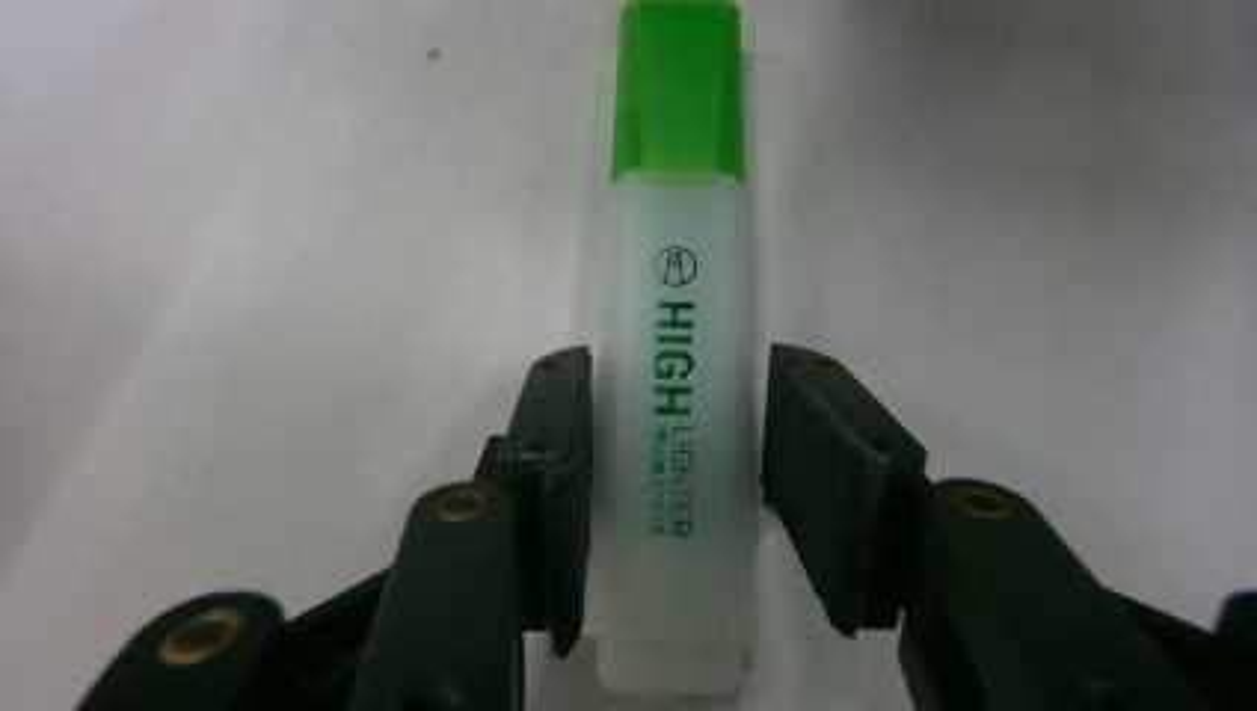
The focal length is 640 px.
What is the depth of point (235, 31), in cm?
14.9
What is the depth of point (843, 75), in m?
0.141
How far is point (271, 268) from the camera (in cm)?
13.0
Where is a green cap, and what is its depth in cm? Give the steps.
Location: (677, 84)
Opposite edges: (618, 91), (739, 91)
Size in the image = 739 - 618 = 121 px
Real size: about 2.1 cm
Depth = focal length * real size / size in the image = 640 * 2.1 / 121 = 11.1 cm
